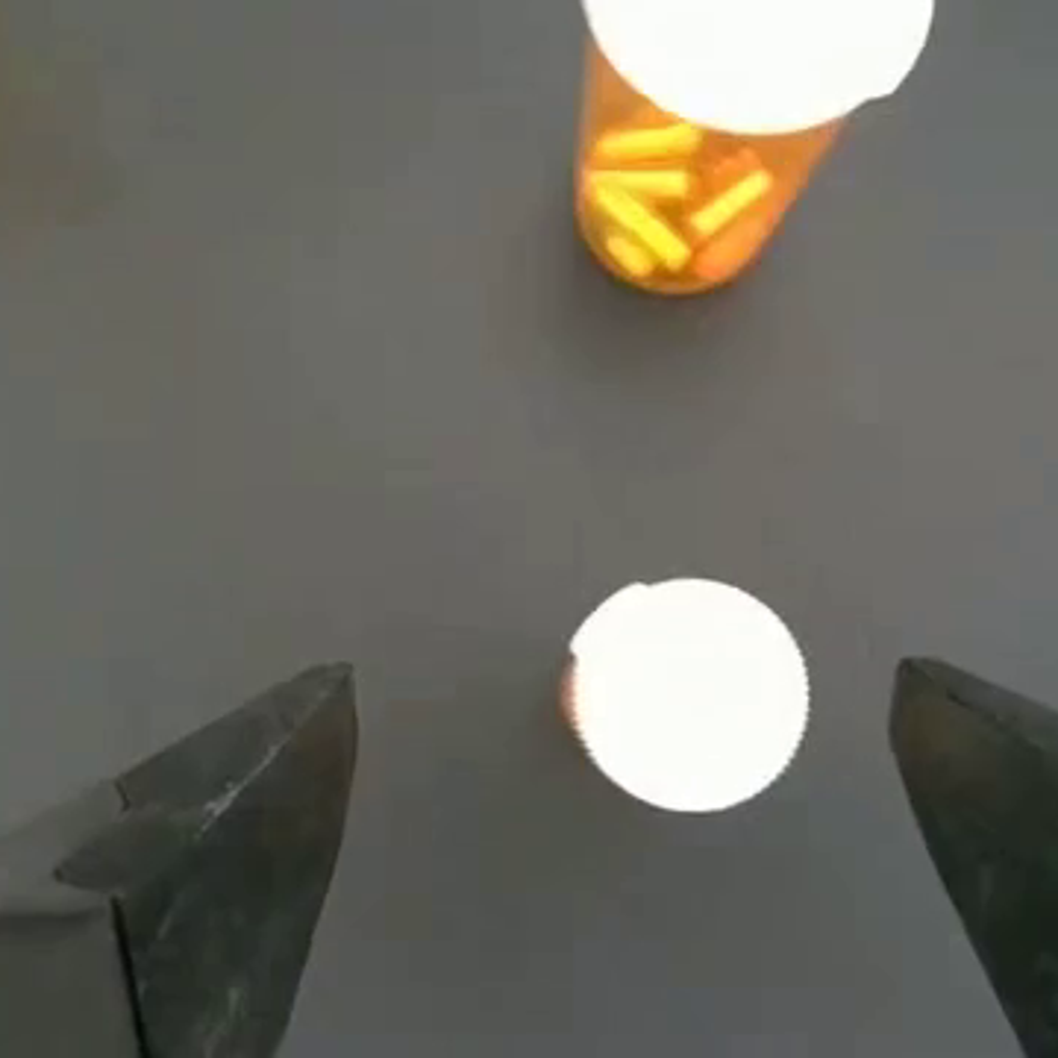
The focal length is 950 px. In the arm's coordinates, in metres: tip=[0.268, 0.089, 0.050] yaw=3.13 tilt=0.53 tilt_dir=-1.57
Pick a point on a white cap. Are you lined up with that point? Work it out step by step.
White cap: pixel (686, 692)
Going straight down, the gripper lands at: (622, 693)
Error right in the picture ~ 0.007 m
Error up in the picture ~ 0.000 m
Picture right, in the arm's axes = (cos(yaw), sin(yaw)) = (cos(3.13), sin(3.13)) = (-1.000, 0.012)
Picture up, in the arm's axes = (-sin(yaw), cos(yaw)) = (-0.012, -1.000)
Move = error right * picture right + error up * picture up = 0.007 * (-1.000, 0.012) + 0.000 * (-0.012, -1.000) = (-0.007, 0.000) m
Target = tip + move = (0.268, 0.089) + (-0.007, 0.000) = (0.261, 0.089) m
Distance to move = sqrt((-0.007)**2 + 0.000**2) = 0.007 m
Lined up (within 0.02 m)? 0.007 < 0.02, so yes
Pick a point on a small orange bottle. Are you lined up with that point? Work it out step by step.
Small orange bottle: pixel (724, 83)
Going straight down, the gripper lands at: (622, 693)
Error right in the picture ~ 0.013 m
Error up in the picture ~ 0.076 m
Picture right, in the arm's axes = (cos(yaw), sin(yaw)) = (cos(3.13), sin(3.13)) = (-1.000, 0.012)
Picture up, in the arm's axes = (-sin(yaw), cos(yaw)) = (-0.012, -1.000)
Move = error right * picture right + error up * picture up = 0.013 * (-1.000, 0.012) + 0.076 * (-0.012, -1.000) = (-0.014, -0.076) m
Target = tip + move = (0.268, 0.089) + (-0.014, -0.076) = (0.254, 0.013) m
Distance to move = sqrt((-0.014)**2 + (-0.076)**2) = 0.077 m
Lined up (within 0.02 m)? 0.077 >= 0.02, so no
